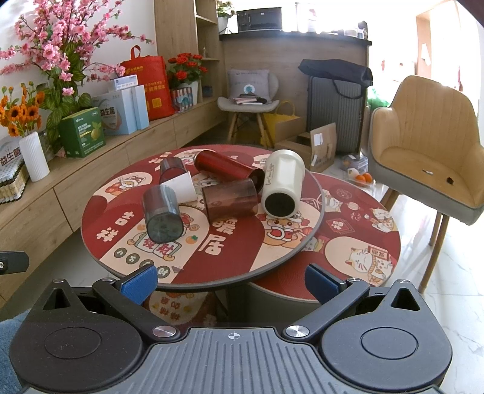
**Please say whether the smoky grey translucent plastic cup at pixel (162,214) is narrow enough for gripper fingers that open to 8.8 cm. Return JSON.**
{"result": true}

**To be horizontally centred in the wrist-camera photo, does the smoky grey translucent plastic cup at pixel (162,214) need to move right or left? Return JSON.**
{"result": "right"}

